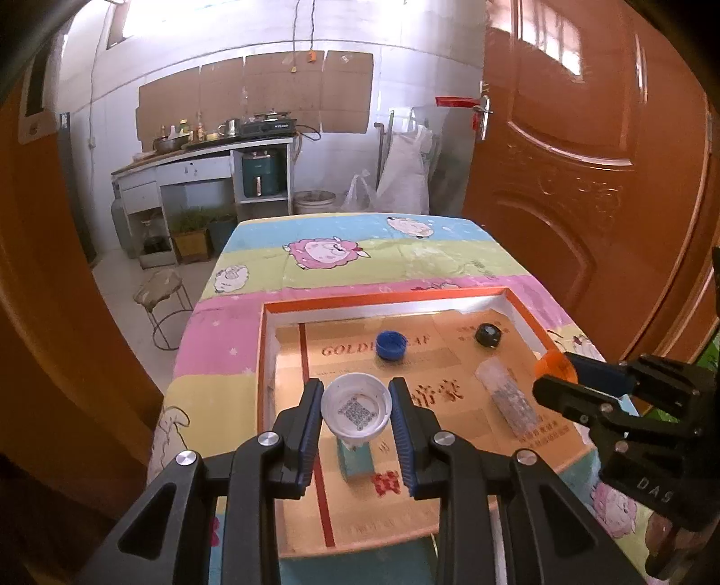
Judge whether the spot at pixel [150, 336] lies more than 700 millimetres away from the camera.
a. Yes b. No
a.
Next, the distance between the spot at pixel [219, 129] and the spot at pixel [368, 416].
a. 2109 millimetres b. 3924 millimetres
a.
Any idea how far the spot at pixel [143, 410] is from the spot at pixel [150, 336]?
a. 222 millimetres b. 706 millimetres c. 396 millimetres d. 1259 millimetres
d.
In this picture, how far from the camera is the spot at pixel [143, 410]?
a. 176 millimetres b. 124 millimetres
a.
